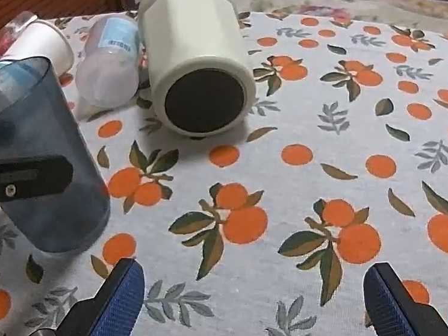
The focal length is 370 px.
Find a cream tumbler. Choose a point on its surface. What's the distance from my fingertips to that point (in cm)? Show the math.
Where the fingertips would meet: pixel (257, 270), depth ≈ 12.9 cm
Cream tumbler: pixel (202, 76), depth ≈ 22.3 cm
Ahead = object depth − fingertip depth = 22.3 − 12.9 = 9.4 cm
Right of the fingertips ≈ -3.3 cm
Down from the fingertips ≈ -9.3 cm
Distance = √(ahead² + right² + down²) = √(9.4² + (-3.3)² + (-9.3)²) = 13.6 cm
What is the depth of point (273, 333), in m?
0.164
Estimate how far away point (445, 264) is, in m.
0.180
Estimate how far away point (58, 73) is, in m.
0.324
